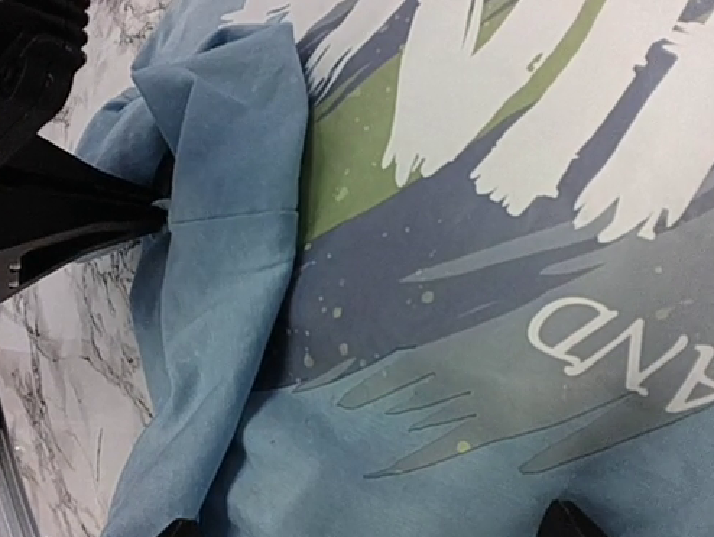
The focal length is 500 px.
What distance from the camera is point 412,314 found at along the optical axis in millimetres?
122

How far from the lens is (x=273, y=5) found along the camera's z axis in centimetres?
19.0

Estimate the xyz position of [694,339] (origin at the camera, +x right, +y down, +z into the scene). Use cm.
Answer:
(6.7, 1.3, 8.3)

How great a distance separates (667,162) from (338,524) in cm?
11.8

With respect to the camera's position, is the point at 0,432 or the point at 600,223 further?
the point at 0,432

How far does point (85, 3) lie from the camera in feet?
0.260

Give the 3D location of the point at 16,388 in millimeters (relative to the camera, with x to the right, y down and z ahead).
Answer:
(-258, 87, 309)

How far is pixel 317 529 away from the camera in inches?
4.75

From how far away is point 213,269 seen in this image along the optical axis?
0.143 meters

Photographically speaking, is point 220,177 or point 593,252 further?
point 220,177

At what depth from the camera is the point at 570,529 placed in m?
0.079

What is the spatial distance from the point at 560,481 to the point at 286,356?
84 millimetres

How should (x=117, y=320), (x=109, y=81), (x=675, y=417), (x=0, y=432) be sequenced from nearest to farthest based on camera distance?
(x=675, y=417) < (x=117, y=320) < (x=109, y=81) < (x=0, y=432)

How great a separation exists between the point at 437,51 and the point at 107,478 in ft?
0.741

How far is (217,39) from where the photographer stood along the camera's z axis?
0.561 feet

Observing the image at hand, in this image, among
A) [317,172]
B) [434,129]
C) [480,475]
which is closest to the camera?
[480,475]

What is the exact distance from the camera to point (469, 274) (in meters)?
0.116

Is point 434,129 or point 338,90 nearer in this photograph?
point 434,129

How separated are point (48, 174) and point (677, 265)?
0.579 ft

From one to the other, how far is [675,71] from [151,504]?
0.602 ft

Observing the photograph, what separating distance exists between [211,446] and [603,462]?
0.104m

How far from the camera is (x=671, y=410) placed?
0.083 metres

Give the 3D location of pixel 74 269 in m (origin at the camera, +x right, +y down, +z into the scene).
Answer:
(-0.165, -0.001, 0.260)
